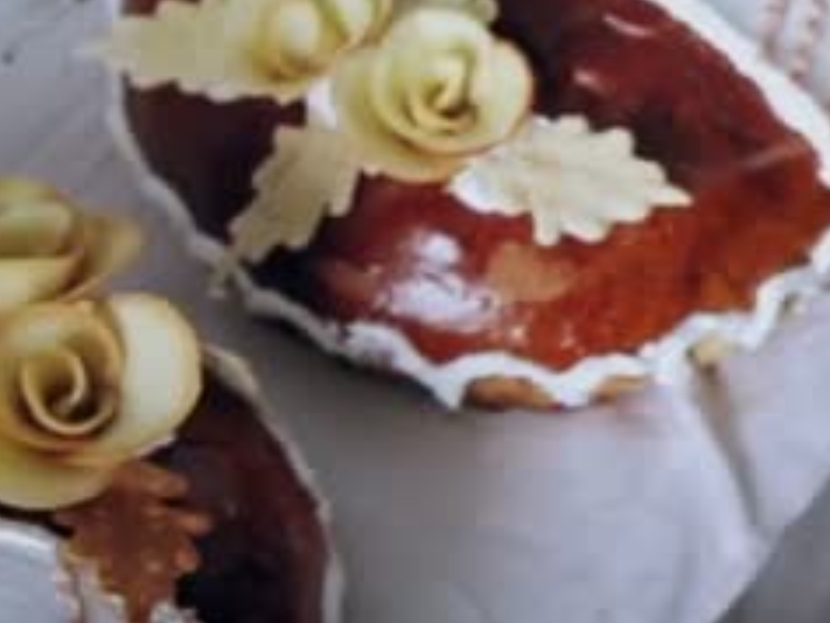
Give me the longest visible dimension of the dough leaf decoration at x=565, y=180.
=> Probably 7.3 cm.
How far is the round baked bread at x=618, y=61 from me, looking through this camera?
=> Roughly 117.6 cm from the viewpoint.
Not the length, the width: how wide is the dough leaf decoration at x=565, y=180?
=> Best guess: 3.9 cm.
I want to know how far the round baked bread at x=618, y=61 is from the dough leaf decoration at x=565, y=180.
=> 4.7 cm
